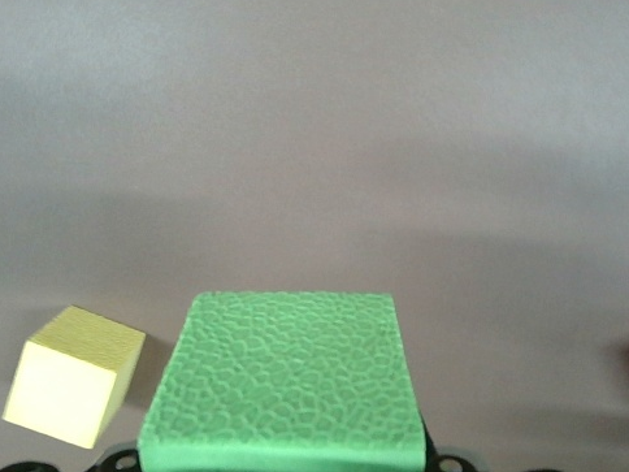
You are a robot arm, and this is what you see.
Using depth, how far is pixel 476,217 from pixel 404,390?

26.7 centimeters

What distance separates pixel 378,277 from the camera?

37.4 centimeters

What's the depth to pixel 491,35?

33.0 centimeters

Could you check which is nearer to the camera, pixel 404,390 or pixel 497,129?

pixel 404,390

Please determine how far apart pixel 378,277 and pixel 439,242 are.

5.2 centimeters

